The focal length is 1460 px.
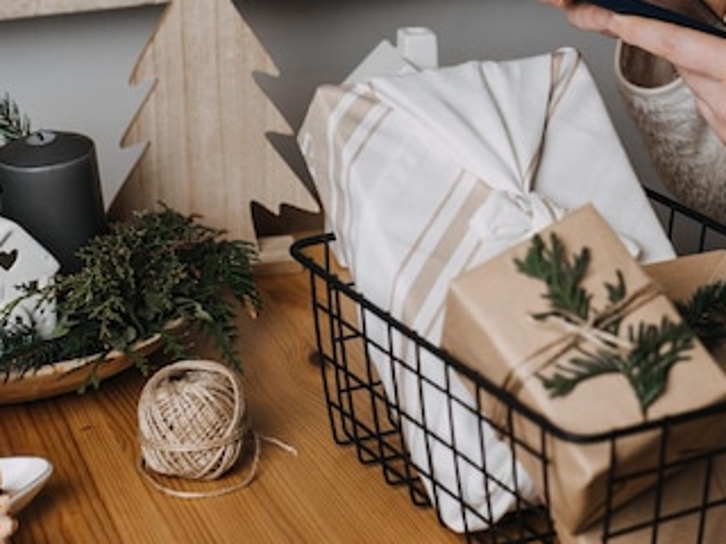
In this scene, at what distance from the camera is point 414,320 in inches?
37.4

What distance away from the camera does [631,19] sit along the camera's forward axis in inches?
40.4

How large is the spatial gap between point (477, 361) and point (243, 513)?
0.24 m

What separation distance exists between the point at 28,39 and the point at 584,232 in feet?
3.00

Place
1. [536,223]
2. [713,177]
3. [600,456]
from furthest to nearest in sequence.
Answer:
[713,177] → [536,223] → [600,456]

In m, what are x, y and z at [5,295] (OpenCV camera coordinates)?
(-0.26, 0.02, 1.09)

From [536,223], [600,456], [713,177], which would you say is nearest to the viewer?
[600,456]

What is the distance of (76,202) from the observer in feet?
3.79

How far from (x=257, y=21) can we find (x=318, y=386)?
63cm

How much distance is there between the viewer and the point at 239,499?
1.00m

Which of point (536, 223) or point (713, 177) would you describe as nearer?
point (536, 223)

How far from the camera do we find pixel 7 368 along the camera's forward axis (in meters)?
1.07

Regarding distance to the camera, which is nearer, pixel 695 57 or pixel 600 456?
pixel 600 456

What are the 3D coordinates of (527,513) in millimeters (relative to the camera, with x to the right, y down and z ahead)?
(106, 156, 944)

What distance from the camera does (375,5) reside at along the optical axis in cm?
170

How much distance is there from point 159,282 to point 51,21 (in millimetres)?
552

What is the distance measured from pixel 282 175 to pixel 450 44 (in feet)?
1.46

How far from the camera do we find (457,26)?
5.74ft

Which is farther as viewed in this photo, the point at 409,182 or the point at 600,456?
the point at 409,182

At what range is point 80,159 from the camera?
116 cm

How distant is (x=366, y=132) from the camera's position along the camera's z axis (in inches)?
40.6

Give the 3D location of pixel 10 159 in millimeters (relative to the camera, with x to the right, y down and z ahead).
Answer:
(-271, -87, 1145)

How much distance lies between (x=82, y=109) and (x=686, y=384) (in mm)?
1006
